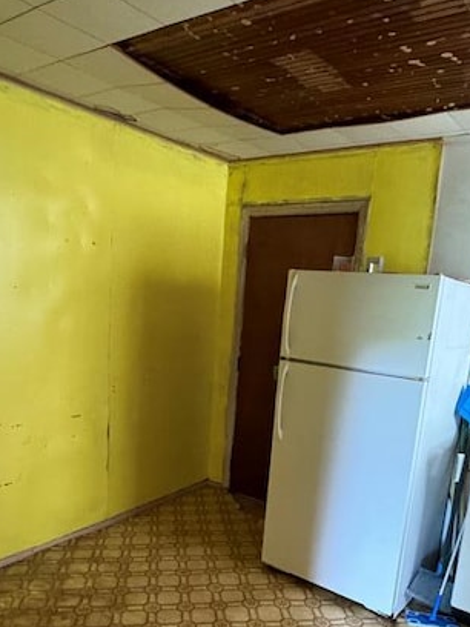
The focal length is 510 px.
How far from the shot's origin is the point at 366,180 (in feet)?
10.5

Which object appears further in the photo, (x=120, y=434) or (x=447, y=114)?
(x=120, y=434)

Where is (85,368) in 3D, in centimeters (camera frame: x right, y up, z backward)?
(-86, -34, -291)

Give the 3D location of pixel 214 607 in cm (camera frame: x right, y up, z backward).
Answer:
(-10, -145, -226)

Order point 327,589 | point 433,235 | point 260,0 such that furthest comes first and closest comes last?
point 433,235, point 327,589, point 260,0

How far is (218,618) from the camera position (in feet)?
7.14

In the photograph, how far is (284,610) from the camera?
2278mm

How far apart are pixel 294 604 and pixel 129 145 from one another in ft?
8.76

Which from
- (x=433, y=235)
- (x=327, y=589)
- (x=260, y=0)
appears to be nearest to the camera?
(x=260, y=0)

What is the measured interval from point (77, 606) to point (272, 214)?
106 inches

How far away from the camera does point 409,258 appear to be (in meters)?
3.01

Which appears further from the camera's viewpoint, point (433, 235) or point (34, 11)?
point (433, 235)

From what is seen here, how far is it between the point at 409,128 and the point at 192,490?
275 centimetres

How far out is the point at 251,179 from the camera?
3.74 m

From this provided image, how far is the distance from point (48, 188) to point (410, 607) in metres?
2.81

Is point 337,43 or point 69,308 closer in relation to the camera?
point 337,43

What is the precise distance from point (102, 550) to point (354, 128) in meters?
2.72

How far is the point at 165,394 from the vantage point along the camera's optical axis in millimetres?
3451

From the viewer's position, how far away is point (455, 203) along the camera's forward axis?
289cm

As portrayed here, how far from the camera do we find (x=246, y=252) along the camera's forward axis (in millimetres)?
3777

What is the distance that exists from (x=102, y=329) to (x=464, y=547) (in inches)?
88.1

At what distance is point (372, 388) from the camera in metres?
2.34

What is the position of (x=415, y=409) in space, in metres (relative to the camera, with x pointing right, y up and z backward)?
(0.80, -0.45, -2.21)
